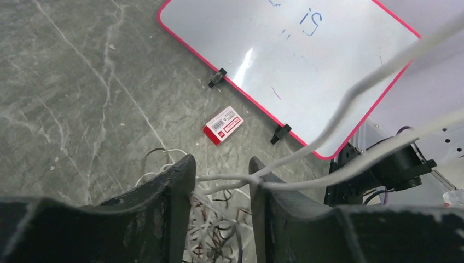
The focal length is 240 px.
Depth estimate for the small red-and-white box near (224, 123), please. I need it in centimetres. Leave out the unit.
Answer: 38.5
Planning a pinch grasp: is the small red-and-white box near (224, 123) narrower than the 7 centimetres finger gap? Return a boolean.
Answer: true
